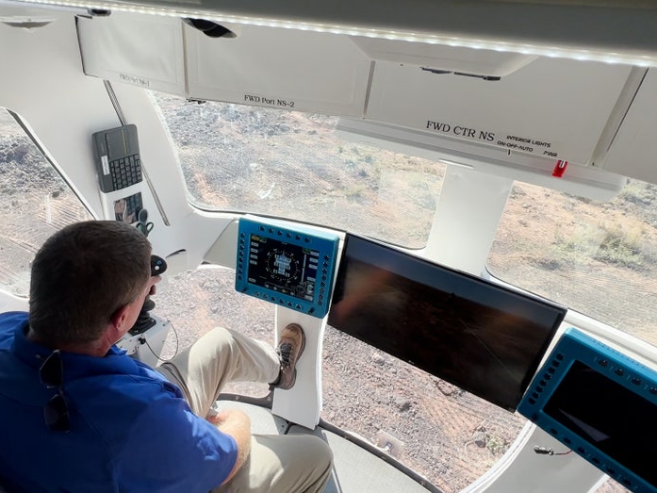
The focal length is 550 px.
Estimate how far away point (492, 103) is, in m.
0.93
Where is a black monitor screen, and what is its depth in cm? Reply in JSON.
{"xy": [443, 320], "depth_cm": 119.5}
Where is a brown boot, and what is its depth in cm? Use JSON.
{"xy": [288, 355], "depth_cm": 166.5}
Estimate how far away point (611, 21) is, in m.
0.38
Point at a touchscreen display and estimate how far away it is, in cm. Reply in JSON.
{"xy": [623, 424], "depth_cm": 100.2}
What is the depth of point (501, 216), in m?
1.29
